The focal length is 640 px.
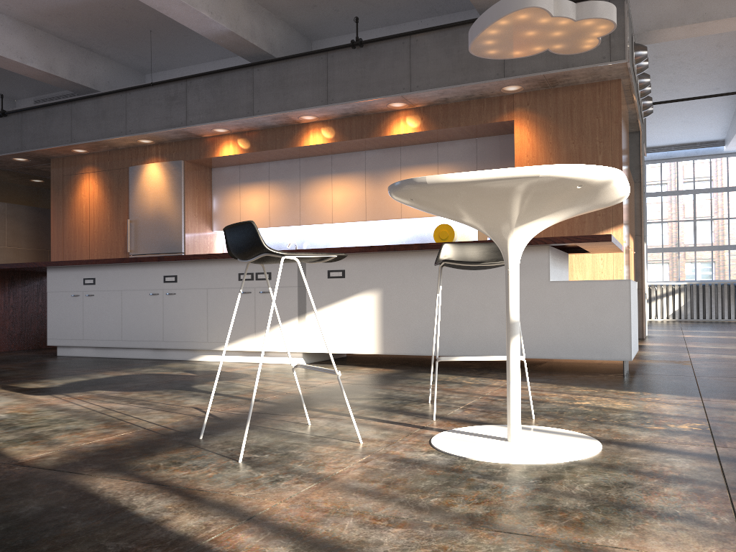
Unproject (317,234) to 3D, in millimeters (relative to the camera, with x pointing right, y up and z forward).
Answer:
(-1053, 748, 8615)

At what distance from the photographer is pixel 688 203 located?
14.5 meters

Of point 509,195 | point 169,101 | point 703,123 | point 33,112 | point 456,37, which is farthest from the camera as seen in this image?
point 703,123

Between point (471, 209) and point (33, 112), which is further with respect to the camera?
point (33, 112)

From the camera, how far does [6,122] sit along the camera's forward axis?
30.3 feet

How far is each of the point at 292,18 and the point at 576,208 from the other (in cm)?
654

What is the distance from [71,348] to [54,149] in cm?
391

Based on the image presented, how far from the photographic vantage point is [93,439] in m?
2.51

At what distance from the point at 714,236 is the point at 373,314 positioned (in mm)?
11886

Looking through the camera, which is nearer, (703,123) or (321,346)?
(321,346)

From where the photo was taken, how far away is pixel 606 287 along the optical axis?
4363mm

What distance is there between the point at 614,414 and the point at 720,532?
1.50 meters

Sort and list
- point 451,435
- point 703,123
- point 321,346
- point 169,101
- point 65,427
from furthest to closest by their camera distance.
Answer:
point 703,123 > point 169,101 > point 321,346 > point 65,427 > point 451,435

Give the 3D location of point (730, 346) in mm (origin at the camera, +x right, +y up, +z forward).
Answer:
(3618, -605, 6862)

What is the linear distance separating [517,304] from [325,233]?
21.0ft

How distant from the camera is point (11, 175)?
34.0ft

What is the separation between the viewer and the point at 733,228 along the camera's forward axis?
46.4 ft

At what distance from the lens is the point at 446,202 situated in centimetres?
219

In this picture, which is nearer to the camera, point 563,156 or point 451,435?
point 451,435

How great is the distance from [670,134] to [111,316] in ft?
38.7

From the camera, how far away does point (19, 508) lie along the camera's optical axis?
1.68 m

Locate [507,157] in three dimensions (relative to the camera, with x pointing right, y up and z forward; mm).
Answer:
(1291, 1525, 7346)

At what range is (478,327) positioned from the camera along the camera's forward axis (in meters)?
4.72
